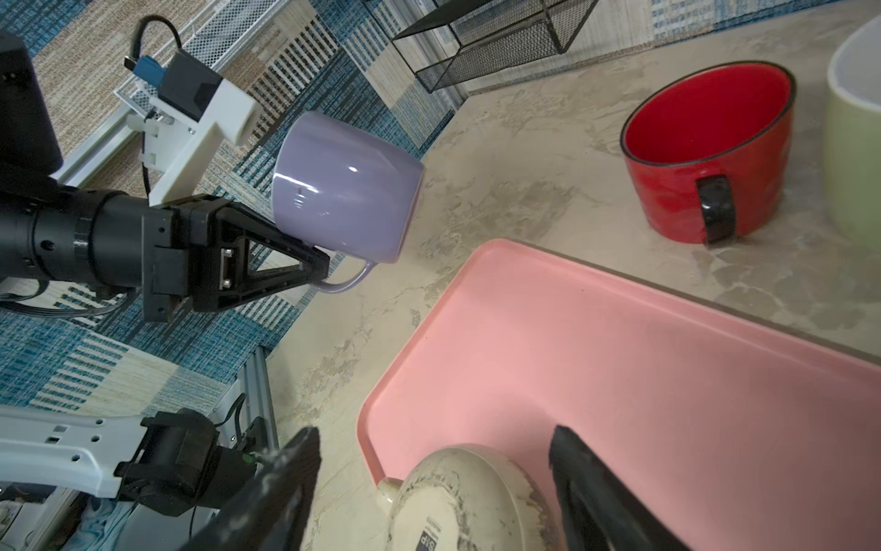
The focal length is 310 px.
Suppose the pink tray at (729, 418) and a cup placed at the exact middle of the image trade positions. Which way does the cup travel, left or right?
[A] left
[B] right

[B]

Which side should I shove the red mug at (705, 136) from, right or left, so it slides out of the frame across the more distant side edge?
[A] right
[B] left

[A]

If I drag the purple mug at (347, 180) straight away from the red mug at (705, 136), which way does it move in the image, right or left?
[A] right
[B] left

[B]

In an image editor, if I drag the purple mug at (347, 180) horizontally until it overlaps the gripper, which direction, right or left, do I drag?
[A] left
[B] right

[B]

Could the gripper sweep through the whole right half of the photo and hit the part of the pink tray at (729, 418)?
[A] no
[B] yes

[B]

